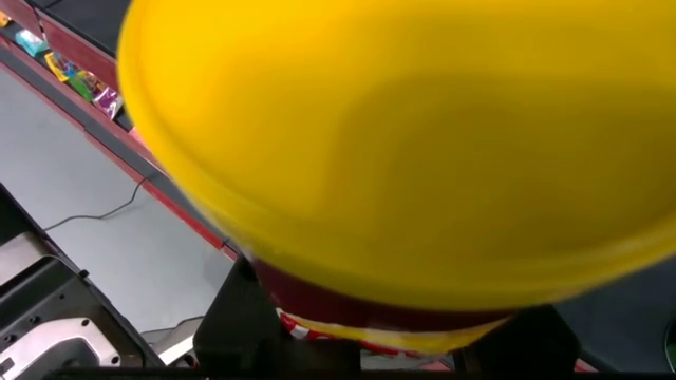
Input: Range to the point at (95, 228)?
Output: ~1.368 meters
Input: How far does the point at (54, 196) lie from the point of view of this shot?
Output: ~1.418 meters
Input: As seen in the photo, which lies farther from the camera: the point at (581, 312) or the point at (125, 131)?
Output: The point at (125, 131)
